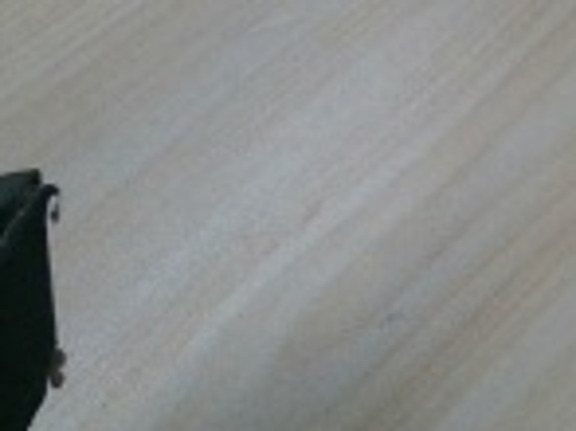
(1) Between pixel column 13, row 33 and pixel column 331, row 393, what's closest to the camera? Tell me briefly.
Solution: Pixel column 331, row 393, by the look of it.
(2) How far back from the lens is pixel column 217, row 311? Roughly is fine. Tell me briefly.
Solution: The camera is 6 in from pixel column 217, row 311.
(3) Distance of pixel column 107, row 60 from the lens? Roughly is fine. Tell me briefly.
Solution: About 6 in from the camera.
